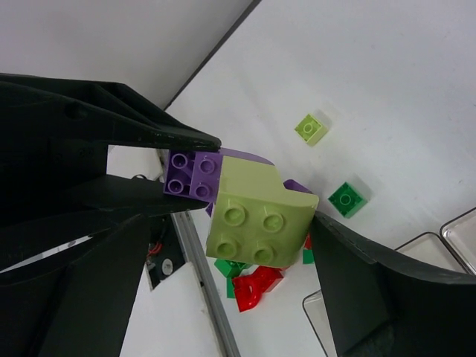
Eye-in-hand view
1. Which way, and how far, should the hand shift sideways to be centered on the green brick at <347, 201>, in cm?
right by 13.8 centimeters
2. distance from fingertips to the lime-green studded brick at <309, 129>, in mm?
approx. 302 millimeters
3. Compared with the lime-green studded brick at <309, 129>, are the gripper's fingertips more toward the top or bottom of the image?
bottom
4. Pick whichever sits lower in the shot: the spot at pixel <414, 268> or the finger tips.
the spot at pixel <414, 268>
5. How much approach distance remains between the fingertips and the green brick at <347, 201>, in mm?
approx. 129 millimeters
